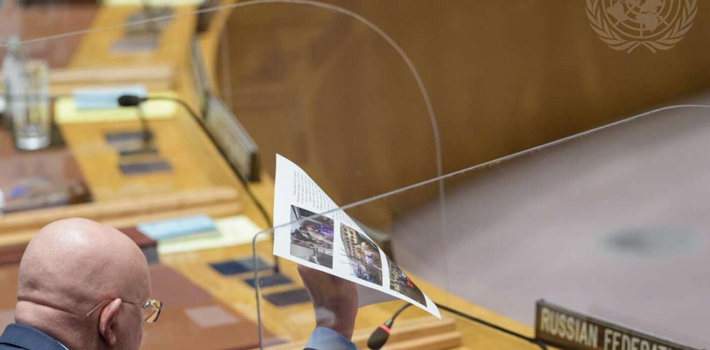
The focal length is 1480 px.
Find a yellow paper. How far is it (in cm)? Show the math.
Pixel: (113, 114)
Opposite edges: (54, 114), (177, 106)
Size in the image = sqrt((177 - 54)^2 + (114 - 106)^2) = 123 px
True size: about 29.2 cm
Distance = focal length * true size / size in the image = 1480 * 29.2 / 123 = 351.3 cm
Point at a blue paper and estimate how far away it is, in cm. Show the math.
Pixel: (177, 227)
Opposite edges: (139, 230), (213, 223)
Size in the image = sqrt((213 - 139)^2 + (230 - 223)^2) = 74 px
True size: about 16.0 cm
Distance = focal length * true size / size in the image = 1480 * 16.0 / 74 = 320.0 cm
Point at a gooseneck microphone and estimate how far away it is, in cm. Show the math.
Pixel: (202, 126)
Opposite edges: (131, 95), (279, 270)
Size in the image = sqrt((279 - 131)^2 + (270 - 95)^2) = 229 px
True size: about 50.0 cm
Distance = focal length * true size / size in the image = 1480 * 50.0 / 229 = 323.1 cm
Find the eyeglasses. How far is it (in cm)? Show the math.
Pixel: (146, 307)
Opposite edges: (91, 309), (162, 309)
Size in the image = 162 - 91 = 71 px
True size: about 10.2 cm
Distance = focal length * true size / size in the image = 1480 * 10.2 / 71 = 212.6 cm
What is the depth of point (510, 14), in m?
2.312
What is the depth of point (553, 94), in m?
2.261
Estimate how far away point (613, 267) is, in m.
2.188
